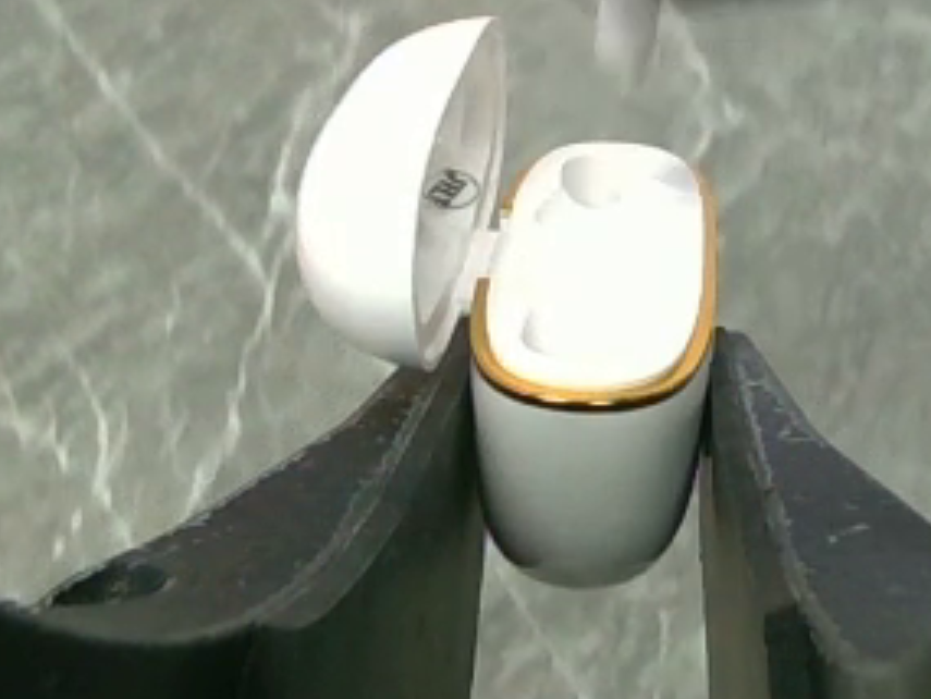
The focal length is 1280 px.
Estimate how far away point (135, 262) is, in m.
0.512
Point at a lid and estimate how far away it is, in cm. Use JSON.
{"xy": [403, 171], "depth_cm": 11.4}
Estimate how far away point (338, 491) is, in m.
0.095
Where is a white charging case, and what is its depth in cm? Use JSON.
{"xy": [589, 285], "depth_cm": 12.4}
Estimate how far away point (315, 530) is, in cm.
8.7
